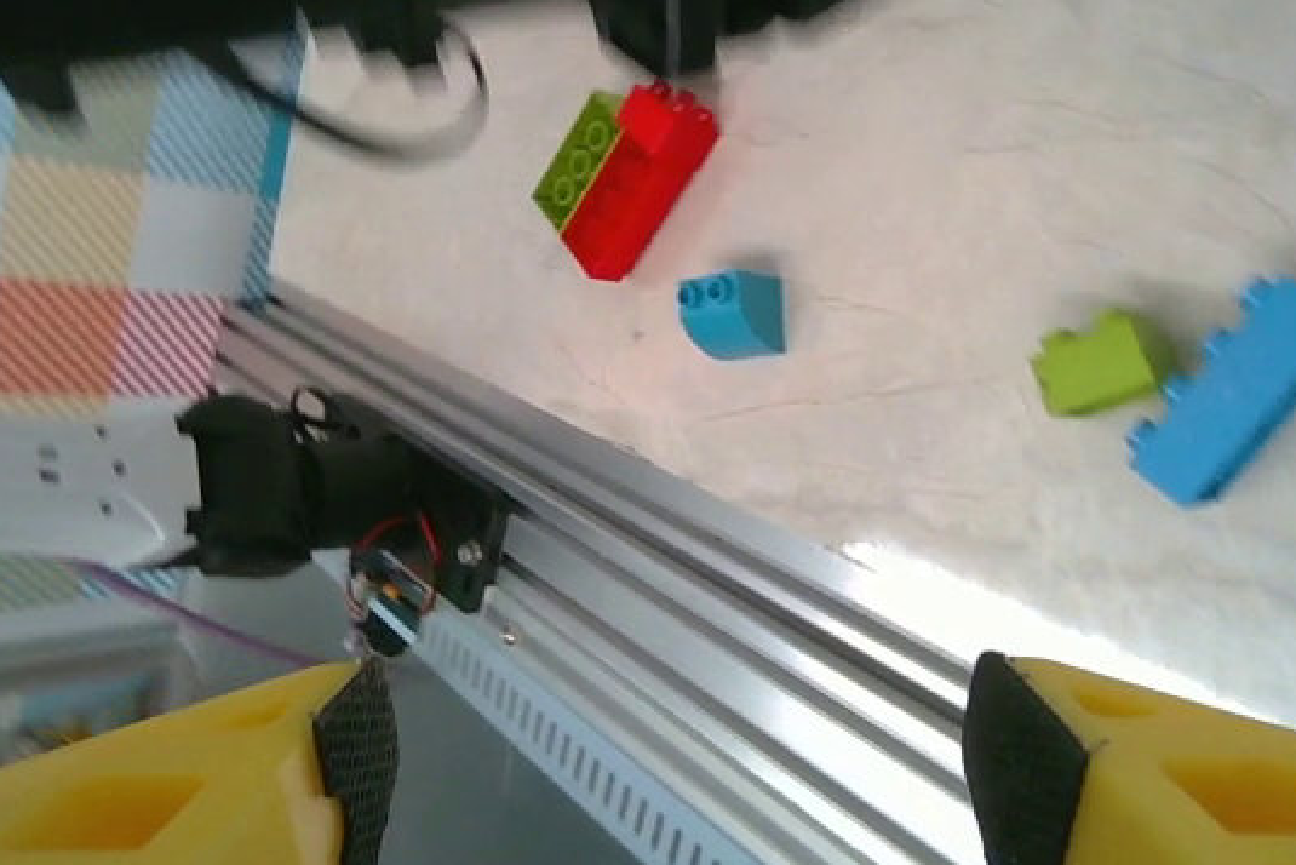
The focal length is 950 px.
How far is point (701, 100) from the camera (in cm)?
42.3
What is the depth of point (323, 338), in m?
0.659
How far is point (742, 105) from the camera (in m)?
0.407
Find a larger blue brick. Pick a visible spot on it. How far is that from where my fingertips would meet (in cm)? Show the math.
Where the fingertips would meet: pixel (677, 708), depth ≈ 9.3 cm
Larger blue brick: pixel (1258, 371), depth ≈ 24.2 cm
Ahead = object depth − fingertip depth = 24.2 − 9.3 = 14.9 cm
Right of the fingertips ≈ 15.1 cm
Down from the fingertips ≈ -2.9 cm
Total distance = √(ahead² + right² + down²) = √(14.9² + 15.1² + (-2.9)²) = 21.4 cm
